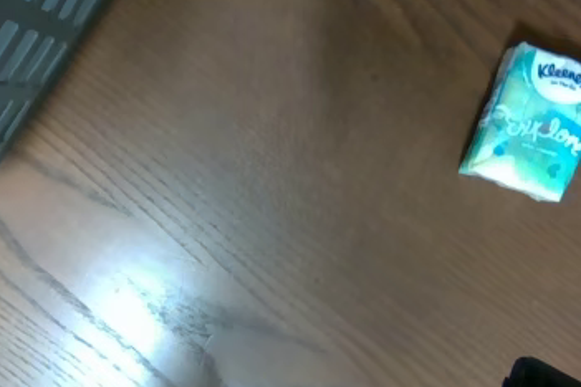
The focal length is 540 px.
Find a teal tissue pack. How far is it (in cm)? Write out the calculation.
Position in the image: (552, 90)
Edges: (512, 187), (563, 57)
Size in pixels = sqrt((563 - 512)^2 + (187 - 57)^2) = 140 px
Actual size ≈ 7.3 cm
Distance from the camera = focal length * actual size / size in pixels = 540 * 7.3 / 140 = 28.2 cm
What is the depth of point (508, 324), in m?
0.325
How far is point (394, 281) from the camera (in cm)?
32.6
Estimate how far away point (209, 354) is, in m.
0.339
